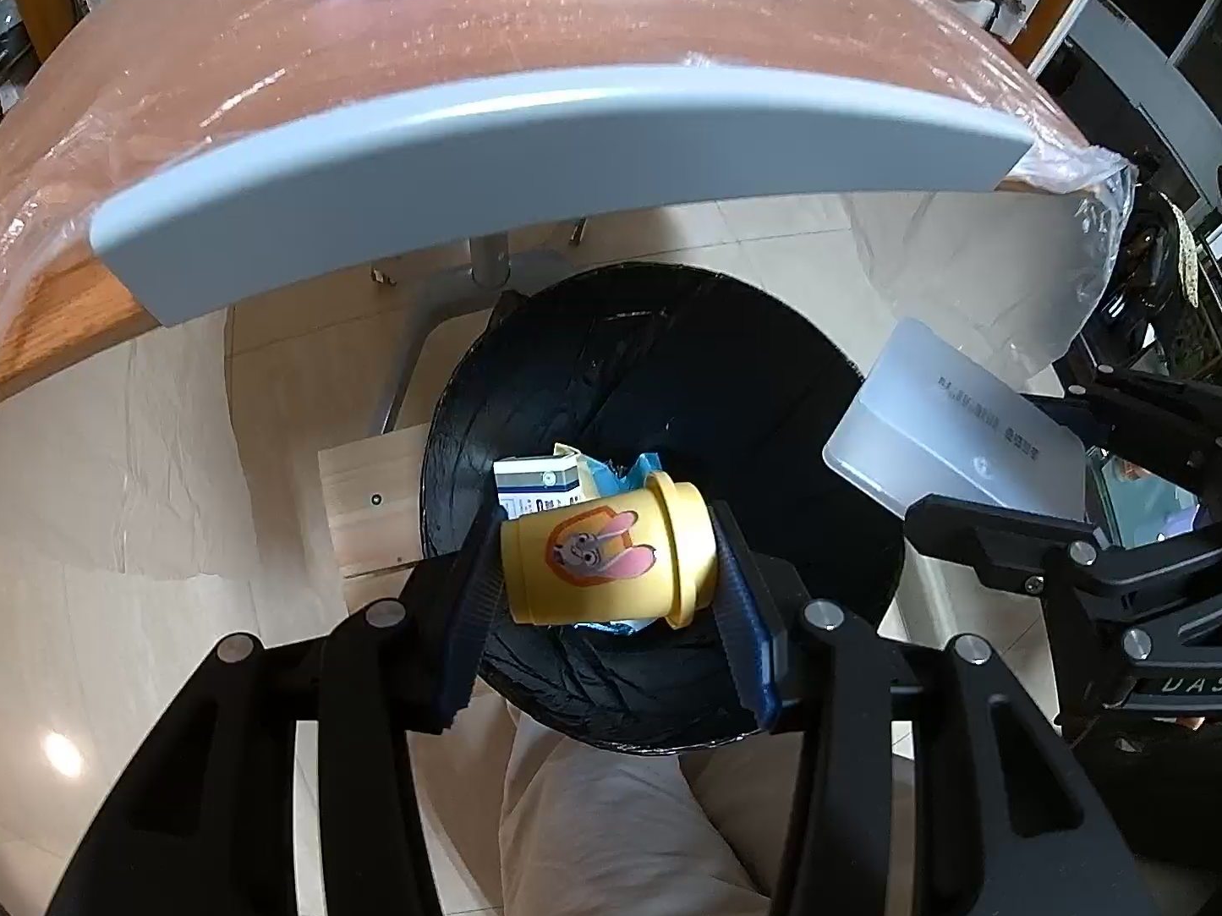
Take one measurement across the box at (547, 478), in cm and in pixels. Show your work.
Physical size ≈ 5.2 cm
Opposite edges: (496, 492), (583, 469)
Apparent size = sqrt((583 - 496)^2 + (492 - 469)^2) = 90 px
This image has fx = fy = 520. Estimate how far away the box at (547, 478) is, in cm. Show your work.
Distance from the camera = focal length * physical size / apparent size = 520 * 5.2 / 90 = 30.0 cm
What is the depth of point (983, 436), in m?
0.109
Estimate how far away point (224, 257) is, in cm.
8.3
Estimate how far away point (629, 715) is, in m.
0.202
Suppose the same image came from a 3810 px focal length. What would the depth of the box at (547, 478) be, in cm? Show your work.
Distance from the camera = focal length * physical size / apparent size = 3810 * 5.2 / 90 = 220.1 cm
